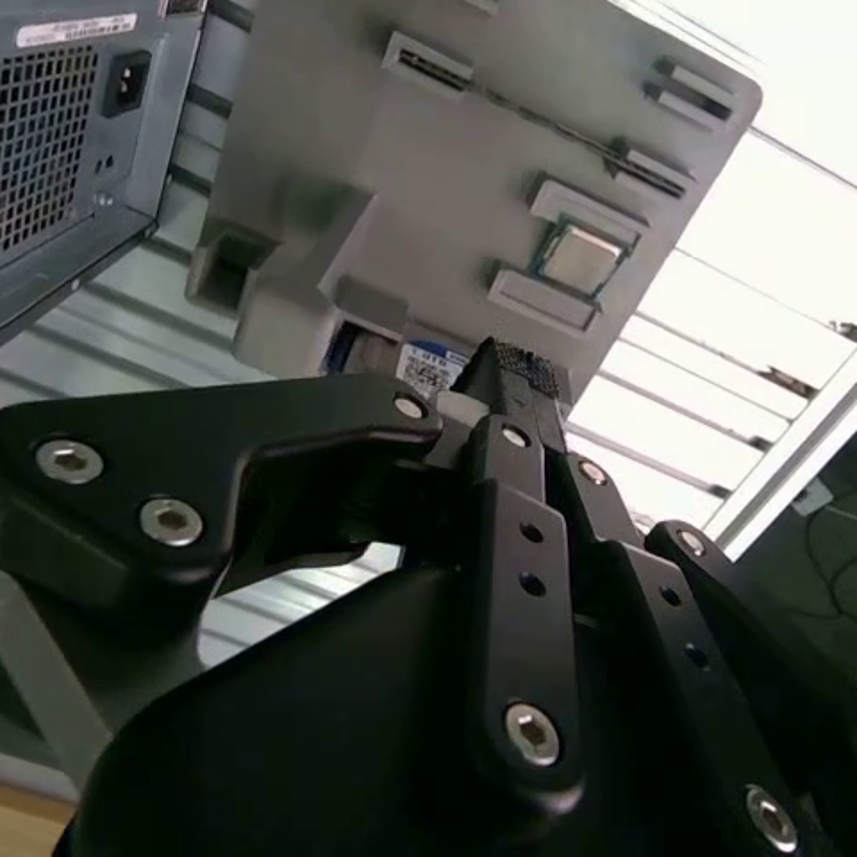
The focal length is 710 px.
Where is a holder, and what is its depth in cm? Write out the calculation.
Location: (431, 161)
Edge pixels: (218, 166), (696, 212)
Span in pixels = √((696 - 218)² + (212 - 166)²) = 480 px
Physical span ≈ 23.1 cm
Depth = focal length · physical span / span in pixels = 710 · 23.1 / 480 = 34.2 cm
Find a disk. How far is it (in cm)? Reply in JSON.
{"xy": [431, 366], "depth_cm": 34.0}
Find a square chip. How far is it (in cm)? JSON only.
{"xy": [581, 259], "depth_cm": 34.4}
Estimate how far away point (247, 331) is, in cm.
23.0
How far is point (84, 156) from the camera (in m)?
0.28
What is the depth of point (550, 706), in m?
0.07
